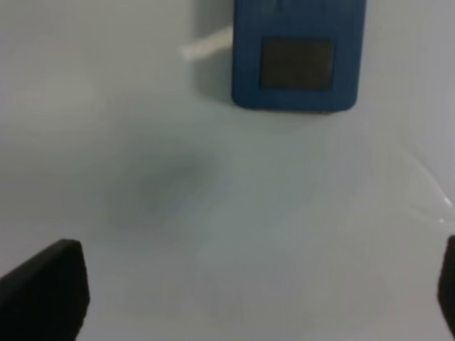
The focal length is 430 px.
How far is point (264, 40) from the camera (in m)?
0.17
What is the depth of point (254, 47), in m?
0.17
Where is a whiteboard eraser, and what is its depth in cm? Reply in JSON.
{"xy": [294, 57], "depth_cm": 16.7}
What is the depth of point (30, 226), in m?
0.20
